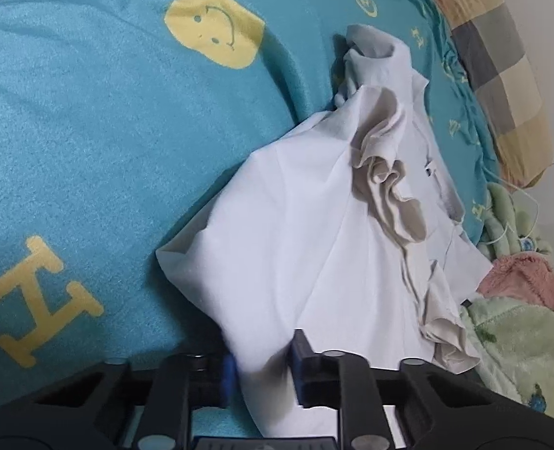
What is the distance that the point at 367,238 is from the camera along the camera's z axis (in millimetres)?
253

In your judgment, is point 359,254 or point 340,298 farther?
point 359,254

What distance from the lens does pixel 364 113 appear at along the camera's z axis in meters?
0.24

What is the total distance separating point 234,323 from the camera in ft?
0.42

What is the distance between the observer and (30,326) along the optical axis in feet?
0.38

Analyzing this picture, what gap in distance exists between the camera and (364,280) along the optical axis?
23.6cm

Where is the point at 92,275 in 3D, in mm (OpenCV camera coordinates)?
(-77, 20, 138)

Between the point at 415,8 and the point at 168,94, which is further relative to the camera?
the point at 415,8

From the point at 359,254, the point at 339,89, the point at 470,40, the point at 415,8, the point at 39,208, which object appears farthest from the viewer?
the point at 470,40

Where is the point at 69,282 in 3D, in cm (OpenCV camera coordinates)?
(-8.4, 2.2, 13.0)

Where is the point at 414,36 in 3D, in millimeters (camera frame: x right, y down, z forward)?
(254, -351, 577)

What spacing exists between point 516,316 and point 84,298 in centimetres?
62.4

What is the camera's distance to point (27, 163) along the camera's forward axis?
4.94 inches

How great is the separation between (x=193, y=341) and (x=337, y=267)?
96 mm

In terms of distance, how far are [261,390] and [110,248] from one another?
0.09 m

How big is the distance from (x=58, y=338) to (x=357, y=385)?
114mm

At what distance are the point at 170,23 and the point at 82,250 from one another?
0.15 meters

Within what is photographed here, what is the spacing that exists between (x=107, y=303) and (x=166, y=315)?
0.097 ft

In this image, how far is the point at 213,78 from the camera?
8.20 inches

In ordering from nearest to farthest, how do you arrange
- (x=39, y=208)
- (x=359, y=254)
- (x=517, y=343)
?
(x=39, y=208) → (x=359, y=254) → (x=517, y=343)

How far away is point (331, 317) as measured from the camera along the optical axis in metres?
0.20

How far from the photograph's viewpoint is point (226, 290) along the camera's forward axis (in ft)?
0.43

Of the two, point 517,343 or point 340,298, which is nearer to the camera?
point 340,298
